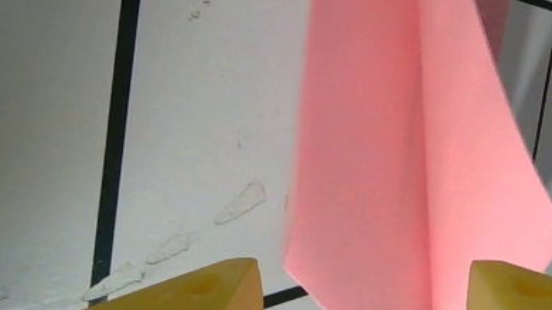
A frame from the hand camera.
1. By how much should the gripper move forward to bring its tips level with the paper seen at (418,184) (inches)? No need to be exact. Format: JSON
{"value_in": 4}
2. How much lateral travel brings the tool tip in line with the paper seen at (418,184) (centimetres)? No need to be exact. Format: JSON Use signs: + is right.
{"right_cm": 2}
